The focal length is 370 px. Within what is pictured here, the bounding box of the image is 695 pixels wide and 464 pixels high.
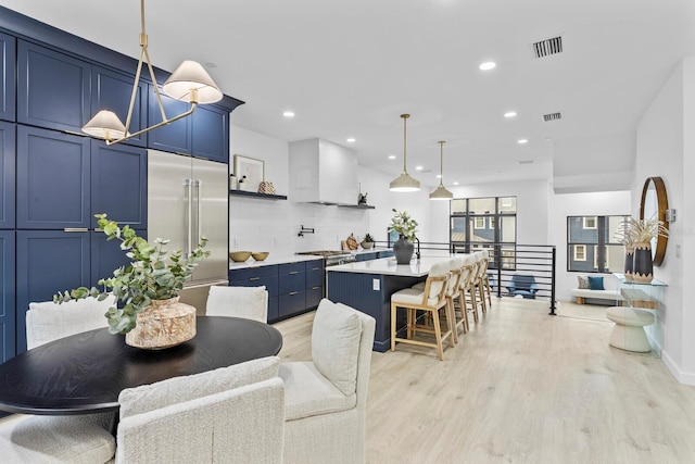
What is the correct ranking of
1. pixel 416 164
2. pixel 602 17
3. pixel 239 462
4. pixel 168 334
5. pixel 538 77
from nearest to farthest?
pixel 239 462
pixel 168 334
pixel 602 17
pixel 538 77
pixel 416 164

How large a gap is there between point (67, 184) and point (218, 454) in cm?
275

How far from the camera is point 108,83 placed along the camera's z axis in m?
3.06

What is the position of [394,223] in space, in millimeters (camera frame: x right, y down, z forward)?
(609, -112, 4719)

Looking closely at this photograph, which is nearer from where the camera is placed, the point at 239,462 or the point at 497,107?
the point at 239,462

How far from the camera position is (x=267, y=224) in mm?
5637

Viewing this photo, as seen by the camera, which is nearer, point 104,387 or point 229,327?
point 104,387

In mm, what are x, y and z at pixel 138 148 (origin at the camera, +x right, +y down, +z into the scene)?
(-1887, -755, 3301)

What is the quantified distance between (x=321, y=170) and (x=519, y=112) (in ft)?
9.56

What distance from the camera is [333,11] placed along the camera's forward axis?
2.45 m

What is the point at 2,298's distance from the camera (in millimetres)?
2520

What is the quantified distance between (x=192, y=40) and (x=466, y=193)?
959 cm

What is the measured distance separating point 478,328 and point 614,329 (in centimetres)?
145

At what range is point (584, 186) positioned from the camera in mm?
6340

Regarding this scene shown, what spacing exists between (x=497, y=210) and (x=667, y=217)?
24.6 ft

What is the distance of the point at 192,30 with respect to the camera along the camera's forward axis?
8.84 ft

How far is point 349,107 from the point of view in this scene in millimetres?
4355

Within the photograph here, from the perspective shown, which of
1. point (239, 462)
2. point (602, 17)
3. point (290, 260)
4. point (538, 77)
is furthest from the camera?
point (290, 260)

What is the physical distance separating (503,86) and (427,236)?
311 inches

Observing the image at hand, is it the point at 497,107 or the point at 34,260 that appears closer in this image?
the point at 34,260

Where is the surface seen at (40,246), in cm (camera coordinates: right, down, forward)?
(-226, 10, 270)

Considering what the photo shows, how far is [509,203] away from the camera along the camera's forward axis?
1059cm

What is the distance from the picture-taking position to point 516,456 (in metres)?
2.07
